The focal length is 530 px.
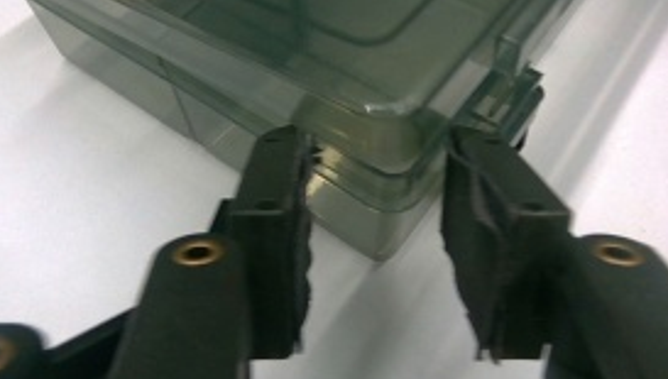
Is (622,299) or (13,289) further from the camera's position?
(13,289)

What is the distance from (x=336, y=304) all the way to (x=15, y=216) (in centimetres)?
8.9

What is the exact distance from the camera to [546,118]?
0.512 ft

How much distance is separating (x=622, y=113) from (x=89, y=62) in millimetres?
161

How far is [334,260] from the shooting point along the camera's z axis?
0.437 ft

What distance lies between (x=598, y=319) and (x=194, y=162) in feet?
0.377

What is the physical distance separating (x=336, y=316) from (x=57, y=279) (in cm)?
7.0

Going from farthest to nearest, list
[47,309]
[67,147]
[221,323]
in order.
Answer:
[67,147]
[47,309]
[221,323]

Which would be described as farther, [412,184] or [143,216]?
[143,216]

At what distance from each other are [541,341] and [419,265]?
5.3 cm

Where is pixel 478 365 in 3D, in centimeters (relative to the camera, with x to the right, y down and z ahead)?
(3.3, 4.0, 11.9)

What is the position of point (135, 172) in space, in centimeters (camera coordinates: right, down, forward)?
(-5.5, -0.5, 14.9)

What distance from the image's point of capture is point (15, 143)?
156 mm

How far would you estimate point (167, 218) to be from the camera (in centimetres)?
14.1

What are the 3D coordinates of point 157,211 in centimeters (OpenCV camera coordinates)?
(-4.7, 0.6, 14.2)

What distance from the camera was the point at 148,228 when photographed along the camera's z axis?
0.458ft

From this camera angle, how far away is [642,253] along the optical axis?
0.232ft

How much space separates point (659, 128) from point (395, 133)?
0.106 metres

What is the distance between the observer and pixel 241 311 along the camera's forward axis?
0.064 meters

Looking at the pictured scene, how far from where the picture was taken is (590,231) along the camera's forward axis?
5.33 inches

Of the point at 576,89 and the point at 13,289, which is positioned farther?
the point at 576,89

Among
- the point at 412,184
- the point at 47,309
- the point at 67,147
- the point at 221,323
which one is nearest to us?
the point at 221,323

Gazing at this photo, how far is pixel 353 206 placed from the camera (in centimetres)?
10.6
